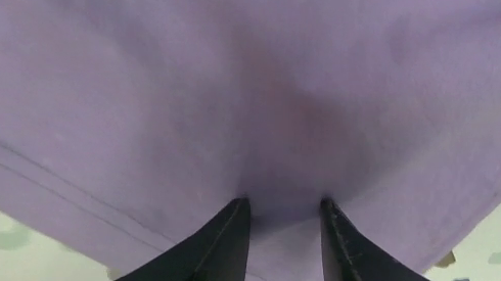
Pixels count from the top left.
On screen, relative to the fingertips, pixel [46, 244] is lower.
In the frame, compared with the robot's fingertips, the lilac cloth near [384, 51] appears higher.
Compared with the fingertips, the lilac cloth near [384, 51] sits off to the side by 3 centimeters to the right.
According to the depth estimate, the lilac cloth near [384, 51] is 13 centimeters from the camera.
